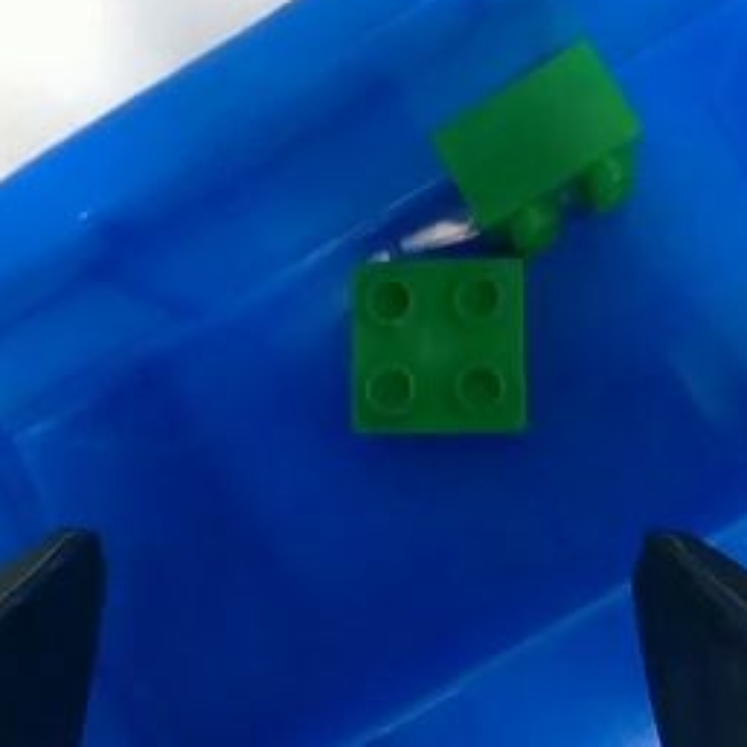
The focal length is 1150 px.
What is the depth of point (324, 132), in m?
0.171
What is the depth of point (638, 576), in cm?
15.6
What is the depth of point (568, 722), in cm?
22.1
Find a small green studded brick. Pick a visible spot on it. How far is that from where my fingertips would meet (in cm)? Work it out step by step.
Where the fingertips would meet: pixel (365, 555), depth ≈ 14.9 cm
Small green studded brick: pixel (440, 353), depth ≈ 20.7 cm
Ahead = object depth - fingertip depth = 20.7 - 14.9 = 5.8 cm
Right of the fingertips ≈ 1.2 cm
Down from the fingertips ≈ -2.8 cm
Straight-line distance = √(ahead² + right² + down²) = √(5.8² + 1.2² + (-2.8)²) = 6.6 cm
